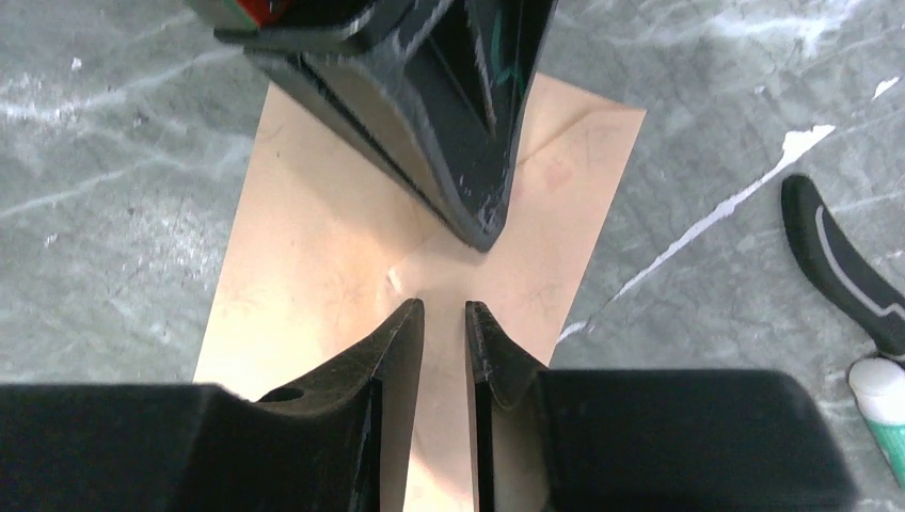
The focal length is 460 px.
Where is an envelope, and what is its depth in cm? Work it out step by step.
Location: (340, 250)
Edges: (239, 200), (561, 324)
Span in the image = sqrt((561 - 239)^2 + (324 - 200)^2) = 345 px
Actual span: about 11.3 cm
Depth = focal length * actual span / span in the image = 460 * 11.3 / 345 = 15.1 cm
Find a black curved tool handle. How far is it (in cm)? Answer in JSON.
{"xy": [850, 283], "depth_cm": 16.7}
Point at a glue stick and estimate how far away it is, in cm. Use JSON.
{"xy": [875, 376], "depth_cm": 17.9}
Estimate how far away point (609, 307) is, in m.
0.166
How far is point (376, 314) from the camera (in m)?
0.152
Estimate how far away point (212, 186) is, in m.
0.138
